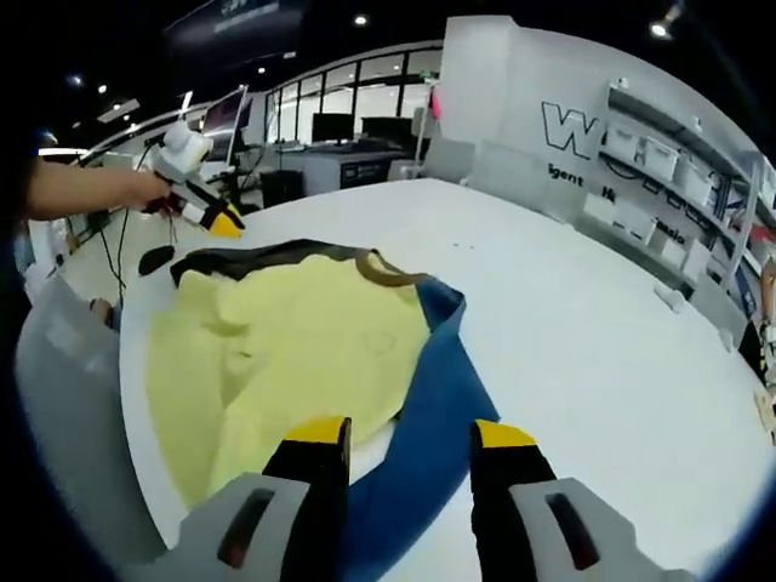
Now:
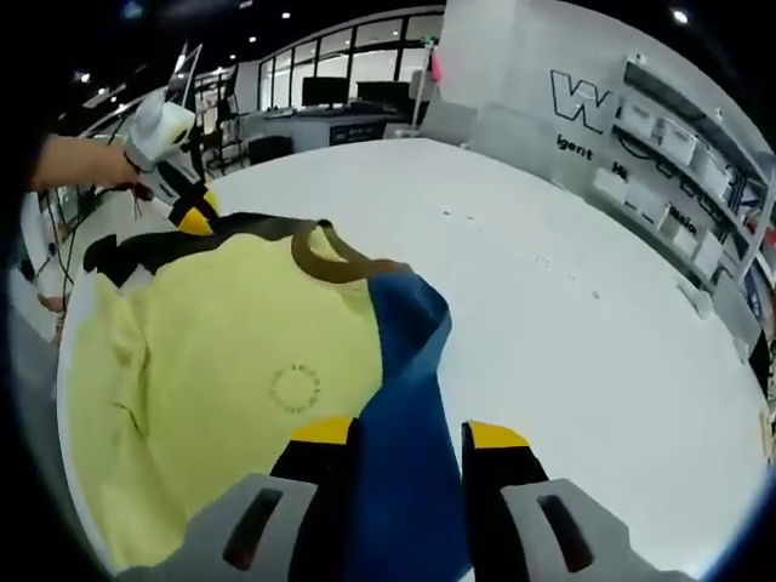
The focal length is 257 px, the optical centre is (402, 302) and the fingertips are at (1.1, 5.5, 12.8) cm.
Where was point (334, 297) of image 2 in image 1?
[392, 296]
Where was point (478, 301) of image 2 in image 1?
[486, 306]
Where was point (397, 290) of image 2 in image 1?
[435, 291]
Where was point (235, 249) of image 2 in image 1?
[313, 264]
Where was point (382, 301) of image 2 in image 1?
[426, 297]
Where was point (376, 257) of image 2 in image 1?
[414, 272]
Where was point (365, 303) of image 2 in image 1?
[414, 299]
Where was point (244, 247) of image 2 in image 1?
[320, 264]
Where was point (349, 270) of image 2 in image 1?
[400, 280]
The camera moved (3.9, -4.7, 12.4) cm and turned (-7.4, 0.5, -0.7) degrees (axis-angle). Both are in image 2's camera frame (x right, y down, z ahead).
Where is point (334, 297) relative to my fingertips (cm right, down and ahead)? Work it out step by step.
Match in image 1: (392, 296)
Lens distortion: small
Corrected for the turn = (392, 296) rotated by (7.4, -0.5, 0.7) degrees = (390, 262)
Parallax in x = 390 - 334 = 56 px
Pixels from centre = 390 - 402 = -12 px
Depth = (focal length * move right - pixels from centre * move ahead) / parallax = (257 * 3.9 - (-12) * 12.4) / 56 = (1002.3 - (-148.8)) / 56 = 1151.1 / 56 = 20.6 cm
Right of the camera: about -5.6 cm
Down from the camera: about -0.4 cm
Offset = (right, down, depth) - fingertips = (-5.6, -0.4, 20.6) - (1.1, 5.5, 12.8) = (-6.7, -5.9, 7.8) cm
Would the fingertips close on that exact spot? no
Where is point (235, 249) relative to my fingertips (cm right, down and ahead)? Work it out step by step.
Match in image 1: (313, 264)
Lens distortion: too large to triangulate
Estimated depth: about 23.0 cm
Right of the camera: about -17.9 cm
Down from the camera: about -5.8 cm
Offset = (right, down, depth) - fingertips = (-17.9, -5.8, 23.0) - (1.1, 5.5, 12.8) = (-19.0, -11.3, 10.2) cm
Would the fingertips close on that exact spot? no
